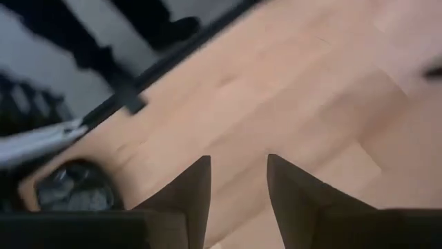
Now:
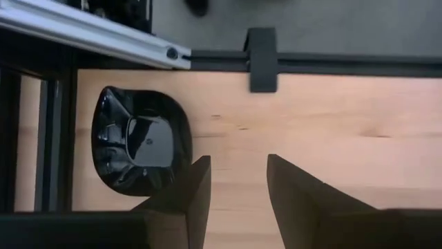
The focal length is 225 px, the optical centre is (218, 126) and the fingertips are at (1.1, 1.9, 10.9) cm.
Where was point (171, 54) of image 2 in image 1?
[67, 131]
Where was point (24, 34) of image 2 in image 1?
out of view
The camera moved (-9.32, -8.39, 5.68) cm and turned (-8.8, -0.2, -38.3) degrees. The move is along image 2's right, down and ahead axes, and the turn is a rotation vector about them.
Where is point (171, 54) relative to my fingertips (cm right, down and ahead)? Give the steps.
Match in image 1: (67, 131)
Lens distortion: small
Corrected for the turn = (67, 131) rotated by (8.8, 0.2, 38.3) degrees = (104, 0)
Parallax in x = 104 − 171 = -67 px
Pixels from centre = 104 − 218 = -114 px
Depth = (focal length × move right − pixels from centre × move ahead) ÷ parallax = (225 × (-9.32) − (-114) × 5.68) ÷ (-67) = (-2097 − (-647.52)) ÷ (-67) = -1449.48 ÷ (-67) = 21.6 cm
Right of the camera = (x − centre x) × depth ÷ focal length = (171 − 218) × 21.6 ÷ 225 = -4.5 cm
Down from the camera = (y − centre y) × depth ÷ focal length = (54 − 126) × 21.6 ÷ 225 = -6.9 cm
Offset = (right, down, depth) − fingertips = (-4.5, -6.9, 21.6) − (1.1, 1.9, 10.9) = (-5.6, -8.8, 10.7) cm
Between the fingers? no
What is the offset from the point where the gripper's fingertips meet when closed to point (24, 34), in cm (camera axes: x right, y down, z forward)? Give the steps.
Match in image 1: out of view, so can't triangulate
Depth by eye ≈ 15.6 cm
Right of the camera ≈ -13.6 cm
Down from the camera ≈ -6.4 cm
Offset = (right, down, depth) − fingertips = (-13.6, -6.4, 15.6) − (1.1, 1.9, 10.9) = (-14.7, -8.3, 4.7) cm
Between the fingers? no
